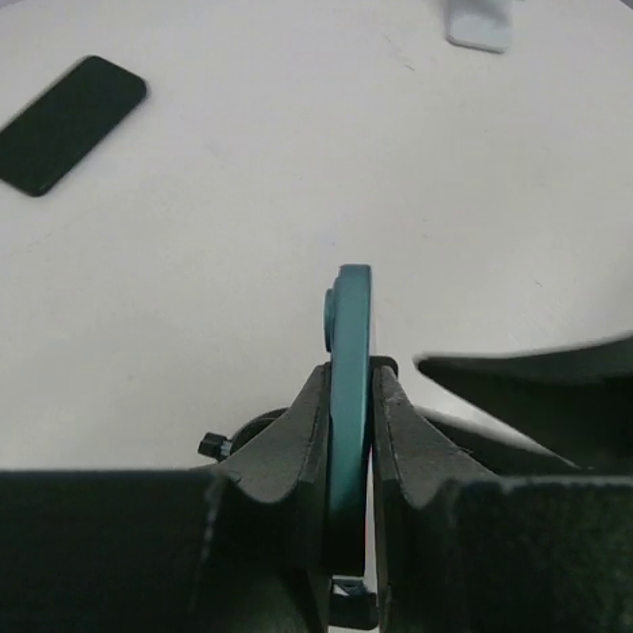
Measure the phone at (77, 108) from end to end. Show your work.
Actual size: about 14.0 cm
Endpoints: (3, 180), (120, 68)
Size in the image = sqrt((120 - 3)^2 + (180 - 68)^2) = 162 px
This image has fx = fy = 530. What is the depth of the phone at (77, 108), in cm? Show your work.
Depth = focal length * actual size / size in the image = 530 * 14.0 / 162 = 45.8 cm
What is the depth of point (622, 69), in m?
0.532
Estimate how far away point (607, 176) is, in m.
0.476
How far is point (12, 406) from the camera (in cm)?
35.4
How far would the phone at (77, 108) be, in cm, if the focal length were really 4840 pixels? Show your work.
Depth = focal length * actual size / size in the image = 4840 * 14.0 / 162 = 418.3 cm
